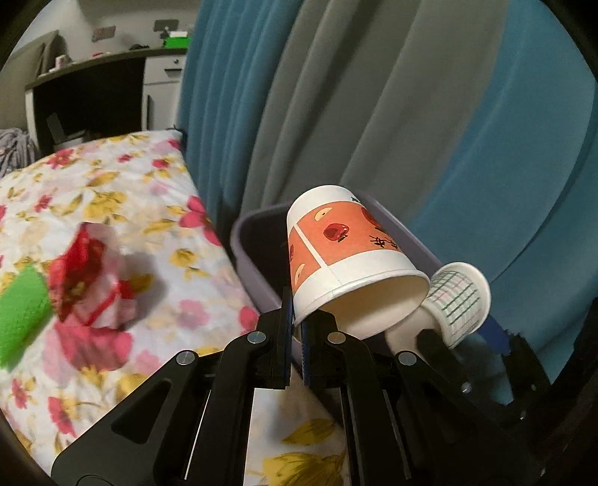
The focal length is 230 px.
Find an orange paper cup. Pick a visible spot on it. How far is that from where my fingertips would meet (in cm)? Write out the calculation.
Where the fingertips would meet: pixel (296, 297), depth: about 13.1 cm
Orange paper cup: pixel (350, 270), depth: about 8.3 cm
Ahead = object depth - fingertip depth = 8.3 - 13.1 = -4.8 cm
Right of the fingertips: about 2.0 cm
Down from the fingertips: about -2.3 cm
Straight-line distance = sqrt(ahead^2 + right^2 + down^2) = sqrt((-4.8)^2 + 2.0^2 + (-2.3)^2) = 5.7 cm
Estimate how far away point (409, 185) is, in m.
0.287
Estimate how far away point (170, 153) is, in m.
0.316
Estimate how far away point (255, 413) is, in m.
0.130
